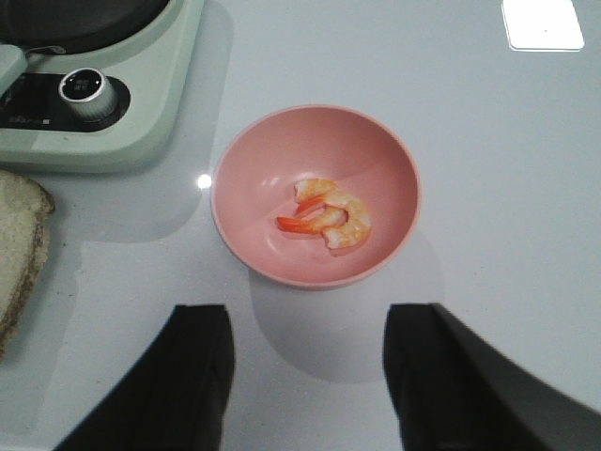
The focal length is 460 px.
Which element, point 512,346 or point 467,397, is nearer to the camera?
point 467,397

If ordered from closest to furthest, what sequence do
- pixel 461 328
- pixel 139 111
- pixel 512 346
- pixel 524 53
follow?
1. pixel 461 328
2. pixel 512 346
3. pixel 139 111
4. pixel 524 53

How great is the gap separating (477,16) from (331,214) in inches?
10.22

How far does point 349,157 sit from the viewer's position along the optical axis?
13.40 inches

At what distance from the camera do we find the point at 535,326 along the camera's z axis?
31.0cm

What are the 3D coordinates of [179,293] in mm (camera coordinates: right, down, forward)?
(-85, 57, 334)

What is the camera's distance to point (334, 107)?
0.327m

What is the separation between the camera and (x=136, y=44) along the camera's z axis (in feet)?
1.166

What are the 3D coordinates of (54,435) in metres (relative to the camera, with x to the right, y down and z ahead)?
(-0.154, 0.140, 0.295)

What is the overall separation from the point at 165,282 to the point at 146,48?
0.180 m

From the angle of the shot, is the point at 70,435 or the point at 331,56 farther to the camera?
the point at 331,56

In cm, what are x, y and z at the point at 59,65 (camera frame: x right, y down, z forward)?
(-18.0, -11.3, 35.3)

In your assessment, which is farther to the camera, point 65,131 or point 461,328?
point 65,131

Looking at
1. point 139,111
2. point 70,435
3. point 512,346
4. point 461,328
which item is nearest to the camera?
point 70,435

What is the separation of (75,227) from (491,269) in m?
0.312

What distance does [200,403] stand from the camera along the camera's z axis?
0.265ft

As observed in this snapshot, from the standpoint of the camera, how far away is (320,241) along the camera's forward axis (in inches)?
13.02

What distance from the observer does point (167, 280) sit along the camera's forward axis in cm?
33.9

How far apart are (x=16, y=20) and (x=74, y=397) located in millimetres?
287

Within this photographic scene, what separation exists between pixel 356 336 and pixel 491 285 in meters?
0.102

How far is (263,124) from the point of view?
1.055 ft

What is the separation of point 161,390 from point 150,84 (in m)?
0.302

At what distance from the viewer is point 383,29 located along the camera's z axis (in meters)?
0.439
